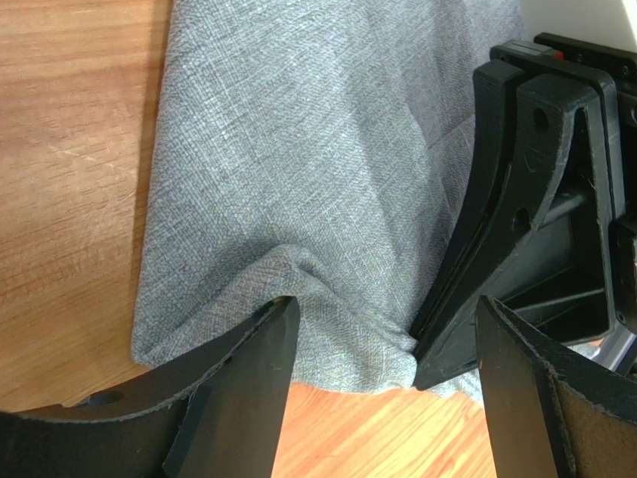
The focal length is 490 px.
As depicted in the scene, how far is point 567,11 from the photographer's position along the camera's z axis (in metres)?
0.139

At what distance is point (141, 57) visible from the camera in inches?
5.11

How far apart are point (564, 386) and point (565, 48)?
4.58 inches

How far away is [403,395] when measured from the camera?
0.709 ft

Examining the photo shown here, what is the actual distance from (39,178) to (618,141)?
0.494 ft

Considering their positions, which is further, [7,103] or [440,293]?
[440,293]

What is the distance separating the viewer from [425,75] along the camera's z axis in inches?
7.38

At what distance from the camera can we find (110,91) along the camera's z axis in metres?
0.126

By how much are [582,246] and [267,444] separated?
12.1 cm

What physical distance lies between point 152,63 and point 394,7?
9.0 centimetres

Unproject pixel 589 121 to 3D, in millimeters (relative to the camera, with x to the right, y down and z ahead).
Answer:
(75, -33, 127)

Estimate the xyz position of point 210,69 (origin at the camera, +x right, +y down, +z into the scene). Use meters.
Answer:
(-0.028, -0.045, 0.136)

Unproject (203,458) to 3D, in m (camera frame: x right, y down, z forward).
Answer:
(-0.018, 0.034, 0.079)

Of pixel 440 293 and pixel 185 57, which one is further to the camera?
pixel 440 293

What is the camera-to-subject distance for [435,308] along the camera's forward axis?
0.600ft

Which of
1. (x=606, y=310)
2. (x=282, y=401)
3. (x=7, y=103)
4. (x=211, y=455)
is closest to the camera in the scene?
(x=211, y=455)

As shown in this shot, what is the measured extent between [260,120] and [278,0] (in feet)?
0.114

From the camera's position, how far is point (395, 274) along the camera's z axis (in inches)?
7.18

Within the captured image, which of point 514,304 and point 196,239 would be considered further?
point 514,304

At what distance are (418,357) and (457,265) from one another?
0.039 metres

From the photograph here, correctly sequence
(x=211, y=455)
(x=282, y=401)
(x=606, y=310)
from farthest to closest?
(x=606, y=310), (x=282, y=401), (x=211, y=455)

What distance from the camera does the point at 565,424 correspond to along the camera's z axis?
0.070 metres

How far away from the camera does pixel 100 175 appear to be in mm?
127
